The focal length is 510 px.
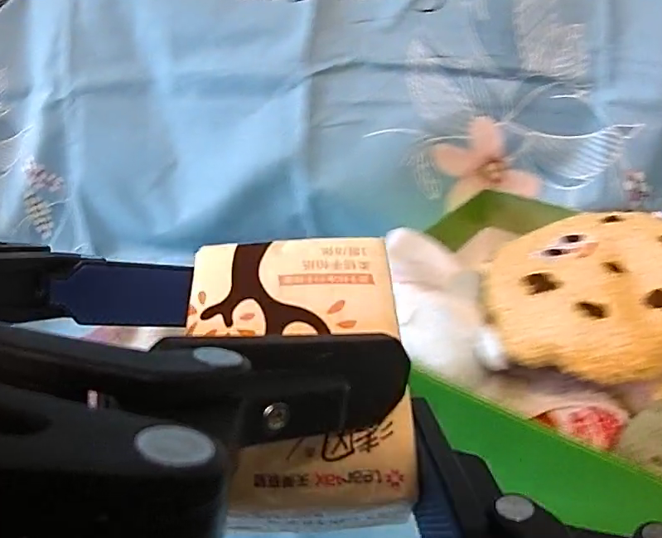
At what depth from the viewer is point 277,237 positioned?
1.505 feet

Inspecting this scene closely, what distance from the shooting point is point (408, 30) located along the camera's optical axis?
14.58 inches

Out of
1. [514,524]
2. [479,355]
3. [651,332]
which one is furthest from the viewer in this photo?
[479,355]

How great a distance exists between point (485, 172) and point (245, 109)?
20.4cm

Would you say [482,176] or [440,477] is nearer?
[440,477]

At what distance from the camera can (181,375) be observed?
0.214 ft

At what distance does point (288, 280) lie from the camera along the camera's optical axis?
12.5cm

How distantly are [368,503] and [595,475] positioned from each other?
13.3cm

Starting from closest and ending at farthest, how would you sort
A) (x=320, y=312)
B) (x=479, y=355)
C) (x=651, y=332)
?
(x=320, y=312) → (x=651, y=332) → (x=479, y=355)

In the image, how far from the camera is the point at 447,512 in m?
0.081

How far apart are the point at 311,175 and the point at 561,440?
288 mm

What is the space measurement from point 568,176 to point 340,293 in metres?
0.322

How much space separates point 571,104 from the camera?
0.358 metres

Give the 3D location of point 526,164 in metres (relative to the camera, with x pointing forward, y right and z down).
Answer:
(0.381, 0.157, -0.083)

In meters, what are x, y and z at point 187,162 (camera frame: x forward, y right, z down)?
(0.450, -0.131, -0.099)

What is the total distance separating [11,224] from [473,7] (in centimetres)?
54.0

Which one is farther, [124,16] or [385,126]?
[124,16]

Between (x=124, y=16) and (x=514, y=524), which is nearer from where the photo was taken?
(x=514, y=524)

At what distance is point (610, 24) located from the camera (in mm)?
327

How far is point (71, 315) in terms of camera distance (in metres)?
0.129

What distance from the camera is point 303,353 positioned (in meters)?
0.086

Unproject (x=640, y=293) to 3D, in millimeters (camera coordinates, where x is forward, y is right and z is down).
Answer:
(205, 144, 10)

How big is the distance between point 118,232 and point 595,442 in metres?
0.475
